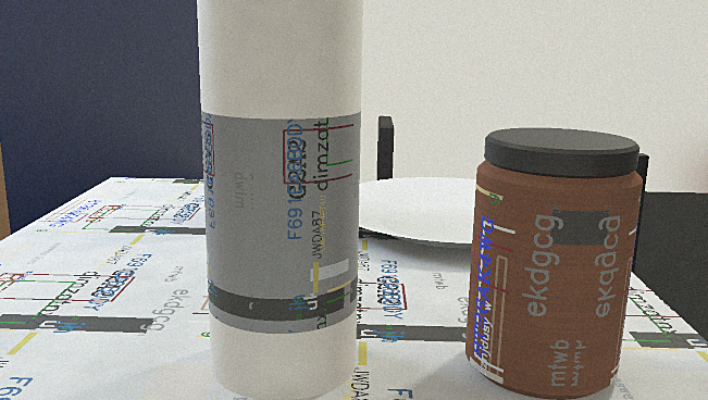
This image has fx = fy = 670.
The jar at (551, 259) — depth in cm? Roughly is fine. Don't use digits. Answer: thirty-five centimetres
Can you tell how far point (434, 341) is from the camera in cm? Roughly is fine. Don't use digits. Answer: forty-four centimetres
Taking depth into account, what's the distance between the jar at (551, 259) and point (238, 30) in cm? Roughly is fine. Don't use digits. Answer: twenty centimetres
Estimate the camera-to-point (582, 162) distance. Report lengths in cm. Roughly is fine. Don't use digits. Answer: thirty-four centimetres
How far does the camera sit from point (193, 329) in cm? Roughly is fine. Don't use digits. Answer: forty-five centimetres
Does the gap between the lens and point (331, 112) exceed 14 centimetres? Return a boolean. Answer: true
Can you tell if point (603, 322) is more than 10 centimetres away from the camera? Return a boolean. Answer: true
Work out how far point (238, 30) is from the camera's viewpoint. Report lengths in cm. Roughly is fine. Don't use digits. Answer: thirty-two centimetres
